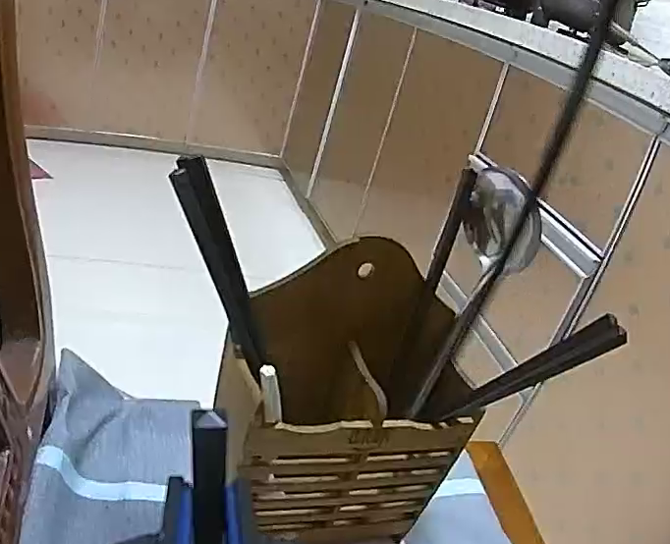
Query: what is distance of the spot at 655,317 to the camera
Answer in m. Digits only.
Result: 0.734
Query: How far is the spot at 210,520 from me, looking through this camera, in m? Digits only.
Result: 0.102
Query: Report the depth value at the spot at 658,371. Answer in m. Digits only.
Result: 0.717
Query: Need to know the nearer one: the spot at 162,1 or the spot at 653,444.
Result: spot at 653,444
